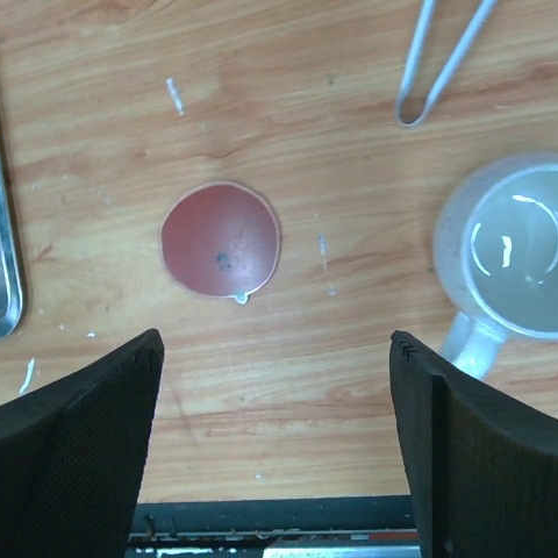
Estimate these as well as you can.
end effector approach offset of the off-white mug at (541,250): 12.4 centimeters
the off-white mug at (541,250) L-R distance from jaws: right 15.2 centimeters
